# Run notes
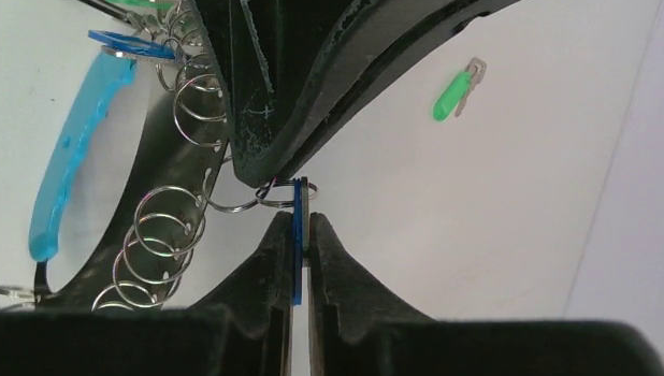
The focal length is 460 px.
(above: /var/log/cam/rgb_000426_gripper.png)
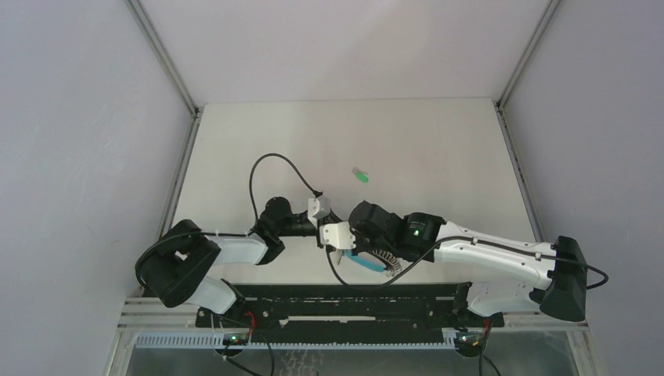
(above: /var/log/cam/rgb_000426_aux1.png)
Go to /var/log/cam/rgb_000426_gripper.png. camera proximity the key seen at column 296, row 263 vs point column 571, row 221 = the key seen at column 296, row 263
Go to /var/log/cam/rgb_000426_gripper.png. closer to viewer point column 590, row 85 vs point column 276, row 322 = point column 276, row 322
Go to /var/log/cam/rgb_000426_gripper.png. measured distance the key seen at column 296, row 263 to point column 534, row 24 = 16.6 inches
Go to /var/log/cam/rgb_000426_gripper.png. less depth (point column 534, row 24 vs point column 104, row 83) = point column 104, row 83
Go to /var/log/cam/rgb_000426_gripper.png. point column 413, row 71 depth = 14.4 inches
